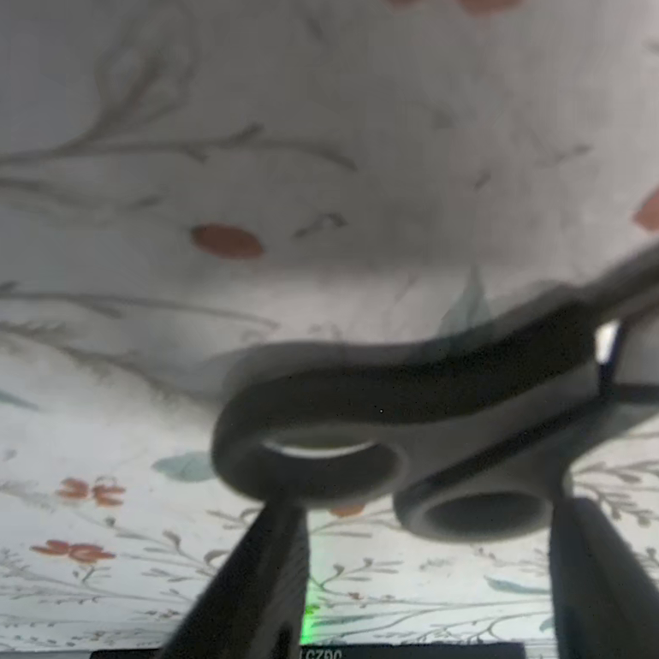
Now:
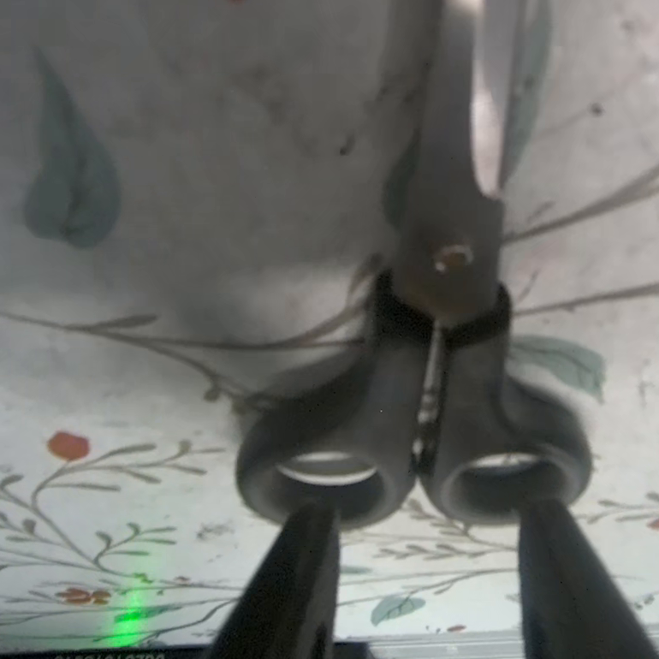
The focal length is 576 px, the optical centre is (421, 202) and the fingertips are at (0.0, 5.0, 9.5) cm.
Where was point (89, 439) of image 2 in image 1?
[367, 503]
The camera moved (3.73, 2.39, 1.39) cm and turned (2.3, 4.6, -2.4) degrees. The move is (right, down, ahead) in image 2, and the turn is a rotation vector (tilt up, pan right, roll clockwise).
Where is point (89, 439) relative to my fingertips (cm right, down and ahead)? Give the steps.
Match in image 1: (367, 503)
Lens distortion: small
Without the rotation = (367, 503) rotated by (-2.3, -4.6, 2.4) degrees = (305, 533)
Shift in x = 305 − 89 = 216 px
Pixels from centre = 305 − 421 = -116 px
Depth = (focal length × move right − pixels from centre × move ahead) / shift = (576 × 3.73 − (-116) × 1.39) / 216 = (2148.48 − (-161.24)) / 216 = 2309.72 / 216 = 10.7 cm
Right of the camera ≈ -6.2 cm
Down from the camera ≈ 4.1 cm
From the fingertips = (right, down, depth) − fingertips = (-6.2, 4.1, 10.7) − (0.0, 5.0, 9.5) = (-6.2, -0.9, 1.2) cm
Between the fingers? no
